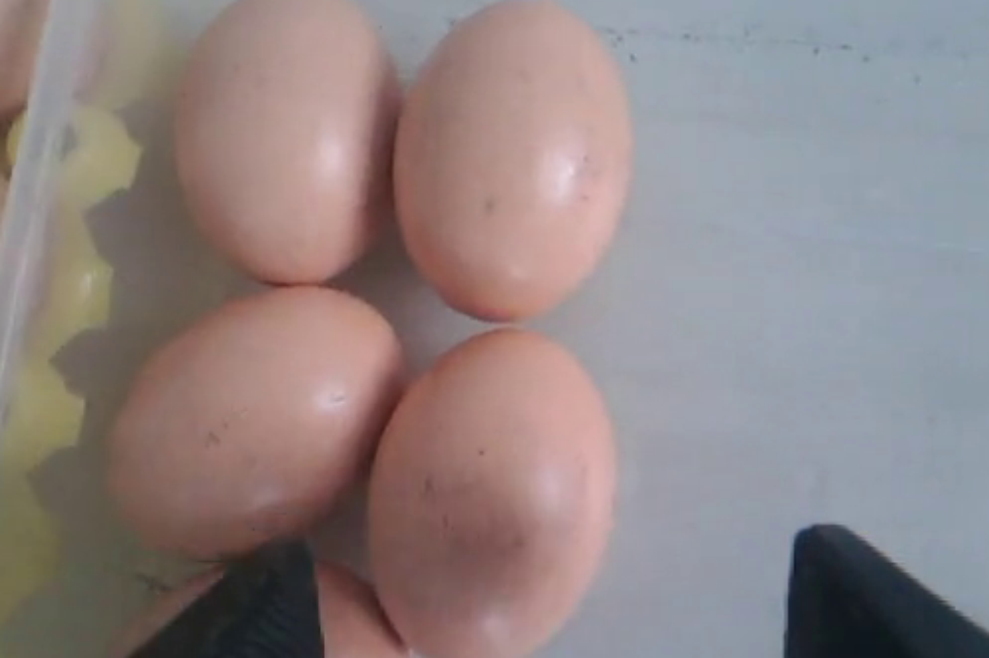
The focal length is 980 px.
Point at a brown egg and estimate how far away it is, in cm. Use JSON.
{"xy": [494, 466], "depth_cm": 15.6}
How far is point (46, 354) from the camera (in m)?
0.173
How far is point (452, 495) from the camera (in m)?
0.156
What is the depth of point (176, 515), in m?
0.164
